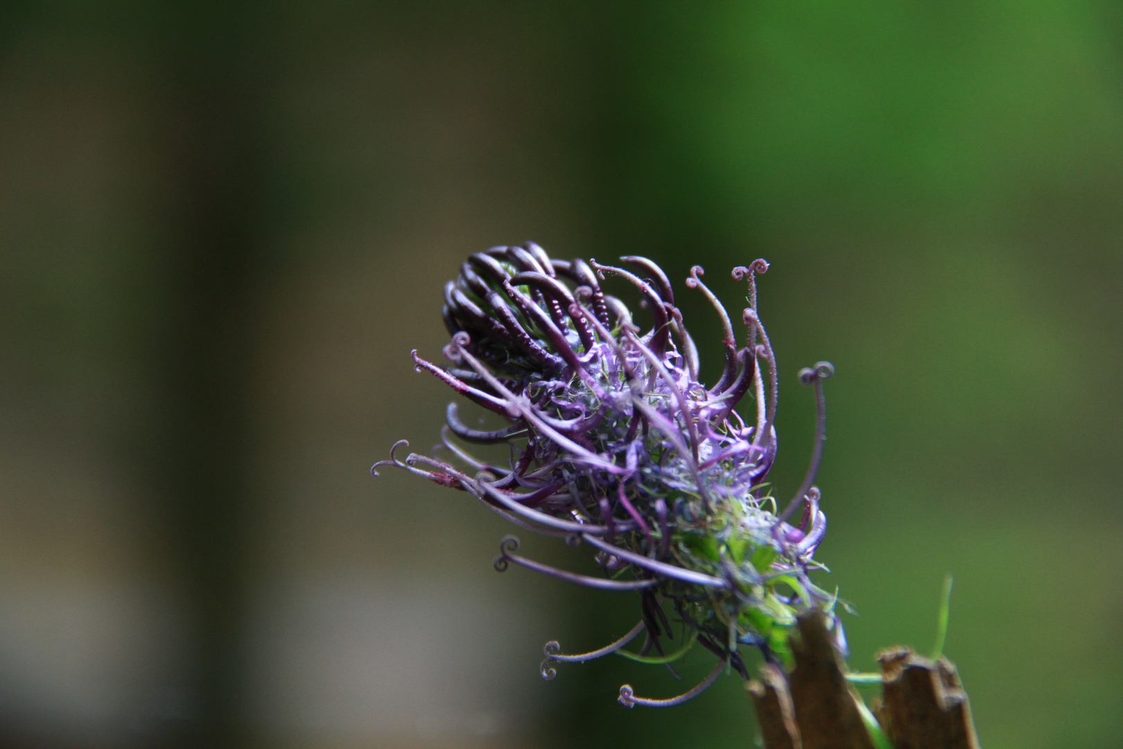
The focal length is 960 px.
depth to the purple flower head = 2.9 inches
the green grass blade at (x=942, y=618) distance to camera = 2.6 inches
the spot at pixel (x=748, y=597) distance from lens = 2.8 inches
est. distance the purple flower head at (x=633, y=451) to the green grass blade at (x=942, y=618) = 1.0 inches
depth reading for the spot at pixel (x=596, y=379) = 3.1 inches
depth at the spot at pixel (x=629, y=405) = 3.0 inches
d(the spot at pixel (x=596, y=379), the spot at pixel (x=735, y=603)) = 0.8 inches
